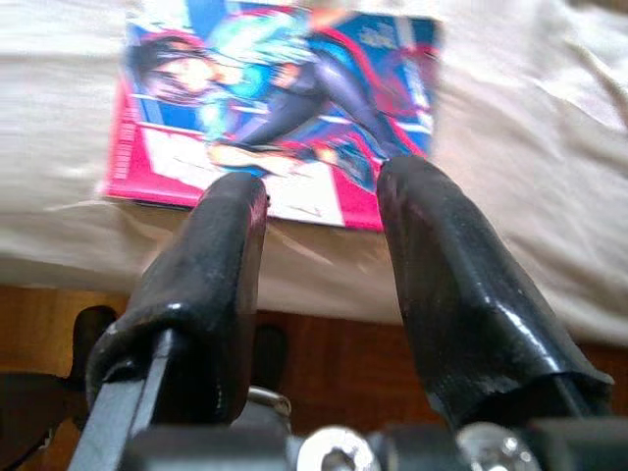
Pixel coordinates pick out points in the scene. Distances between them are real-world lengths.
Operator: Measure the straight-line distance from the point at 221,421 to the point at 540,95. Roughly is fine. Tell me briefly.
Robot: I get 0.31 m.
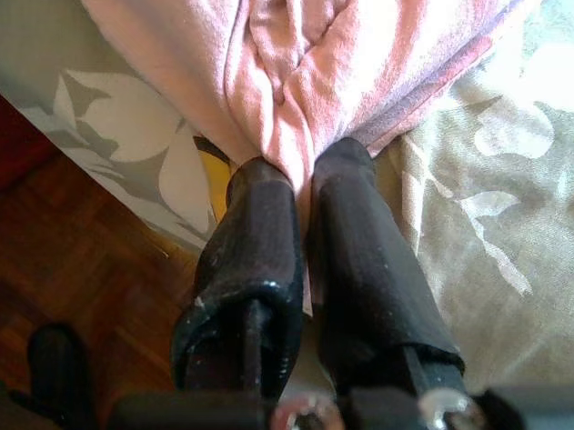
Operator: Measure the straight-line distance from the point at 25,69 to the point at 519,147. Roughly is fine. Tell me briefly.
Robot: I get 0.17 m.
